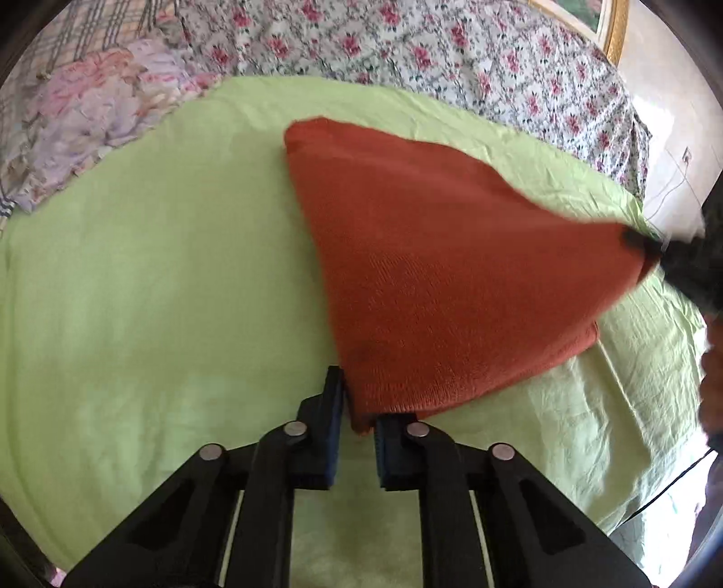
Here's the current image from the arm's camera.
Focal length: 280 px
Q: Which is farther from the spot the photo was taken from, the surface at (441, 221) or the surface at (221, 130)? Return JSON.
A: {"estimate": "surface at (221, 130)"}
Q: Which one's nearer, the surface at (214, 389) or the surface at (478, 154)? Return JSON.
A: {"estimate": "surface at (214, 389)"}
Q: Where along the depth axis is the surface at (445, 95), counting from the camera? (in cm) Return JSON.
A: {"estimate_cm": 47.5}
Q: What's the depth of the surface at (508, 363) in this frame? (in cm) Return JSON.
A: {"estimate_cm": 12.2}
